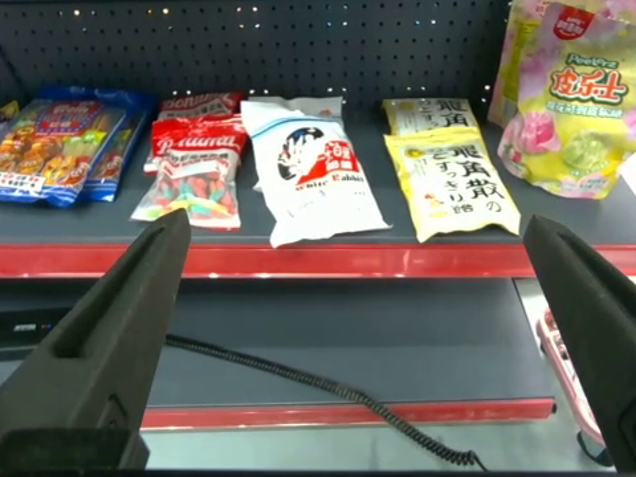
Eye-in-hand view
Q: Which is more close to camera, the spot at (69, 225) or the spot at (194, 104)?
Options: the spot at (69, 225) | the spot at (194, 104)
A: the spot at (69, 225)
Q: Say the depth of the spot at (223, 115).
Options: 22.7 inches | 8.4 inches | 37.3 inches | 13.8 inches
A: 22.7 inches
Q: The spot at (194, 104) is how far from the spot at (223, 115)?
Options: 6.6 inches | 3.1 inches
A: 3.1 inches
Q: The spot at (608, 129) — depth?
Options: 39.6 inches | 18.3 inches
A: 18.3 inches
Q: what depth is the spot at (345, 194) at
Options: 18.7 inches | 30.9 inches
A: 18.7 inches
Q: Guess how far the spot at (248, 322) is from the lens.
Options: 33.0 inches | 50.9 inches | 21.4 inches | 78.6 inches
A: 33.0 inches
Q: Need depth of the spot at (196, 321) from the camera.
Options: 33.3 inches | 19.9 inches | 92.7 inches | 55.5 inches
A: 33.3 inches
